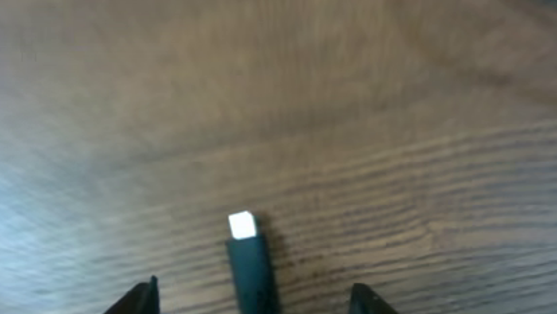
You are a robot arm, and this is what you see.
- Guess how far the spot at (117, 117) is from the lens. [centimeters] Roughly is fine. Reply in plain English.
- The camera is separated from the spot at (117, 117) by 14 cm.
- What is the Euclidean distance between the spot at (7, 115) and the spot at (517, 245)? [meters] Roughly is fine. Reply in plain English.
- Taking depth into account, the spot at (7, 115) and the spot at (517, 245) are 0.17 m apart.
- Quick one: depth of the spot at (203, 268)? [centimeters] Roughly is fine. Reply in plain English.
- The z-distance from the camera to the spot at (203, 268) is 13 cm.
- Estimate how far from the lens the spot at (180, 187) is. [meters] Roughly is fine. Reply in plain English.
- The camera sees the spot at (180, 187) at a depth of 0.14 m.
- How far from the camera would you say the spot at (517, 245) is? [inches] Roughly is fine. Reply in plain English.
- The spot at (517, 245) appears at a camera distance of 5 in.
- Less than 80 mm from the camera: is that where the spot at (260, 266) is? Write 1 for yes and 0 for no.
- 0
